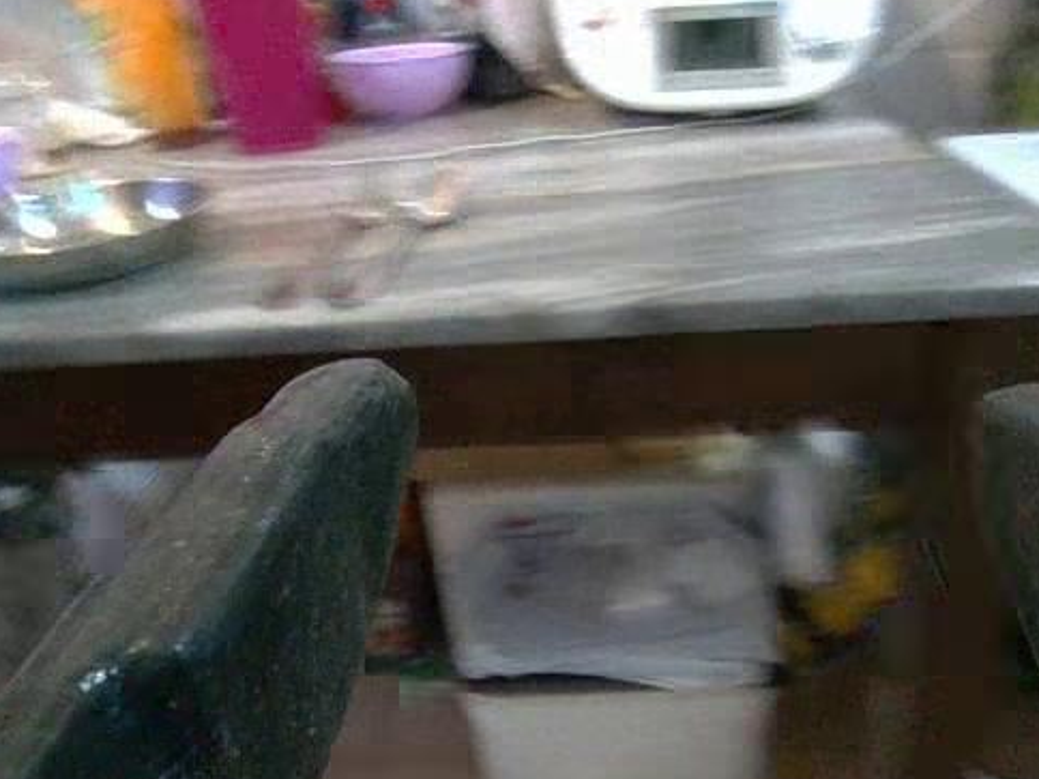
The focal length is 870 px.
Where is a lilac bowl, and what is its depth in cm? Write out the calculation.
Location: (393, 82)
Edge pixels: (336, 87), (468, 76)
Apparent size = √((468 - 336)² + (87 - 76)²) = 132 px
Actual size ≈ 13.4 cm
Depth = focal length · actual size / apparent size = 870 · 13.4 / 132 = 88.3 cm
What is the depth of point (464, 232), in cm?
50.7
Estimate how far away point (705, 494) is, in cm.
85.1
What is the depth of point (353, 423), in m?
0.08
